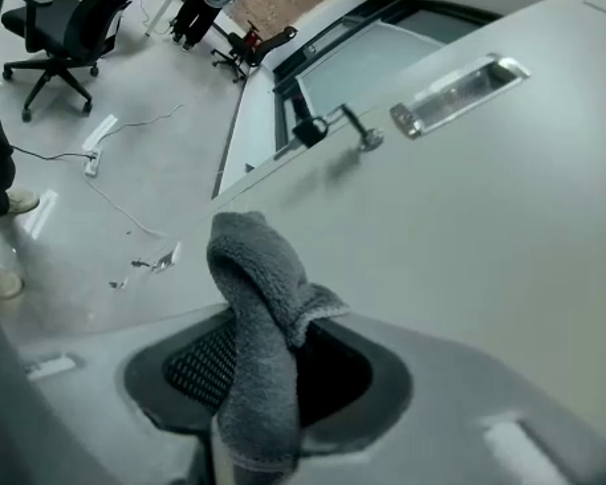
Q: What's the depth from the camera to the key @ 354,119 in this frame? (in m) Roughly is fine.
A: About 0.12 m.
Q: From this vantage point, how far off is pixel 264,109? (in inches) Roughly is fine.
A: About 73 in from the camera.
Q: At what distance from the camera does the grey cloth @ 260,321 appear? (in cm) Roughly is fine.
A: Roughly 9 cm.
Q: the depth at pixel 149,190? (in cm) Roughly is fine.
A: Approximately 93 cm.
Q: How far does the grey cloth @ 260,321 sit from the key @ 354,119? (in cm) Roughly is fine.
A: Somewhere around 14 cm.
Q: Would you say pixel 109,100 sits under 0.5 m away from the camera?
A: no
